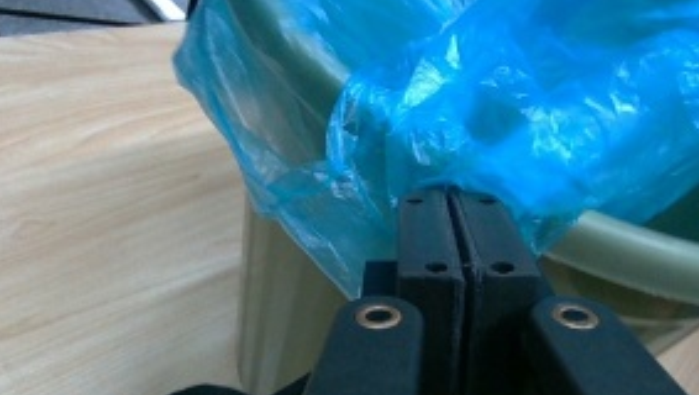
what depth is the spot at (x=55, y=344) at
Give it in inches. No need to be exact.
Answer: About 10 inches from the camera.
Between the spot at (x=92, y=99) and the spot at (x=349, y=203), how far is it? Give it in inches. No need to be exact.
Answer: They're about 14 inches apart.
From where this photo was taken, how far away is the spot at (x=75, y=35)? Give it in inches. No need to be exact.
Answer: 18 inches or so.
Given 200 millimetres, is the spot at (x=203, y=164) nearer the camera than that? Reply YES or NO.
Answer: NO.
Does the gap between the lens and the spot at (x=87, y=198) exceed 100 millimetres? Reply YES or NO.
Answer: YES.
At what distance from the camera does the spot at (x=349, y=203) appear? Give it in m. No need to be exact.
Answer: Maybe 0.12 metres.
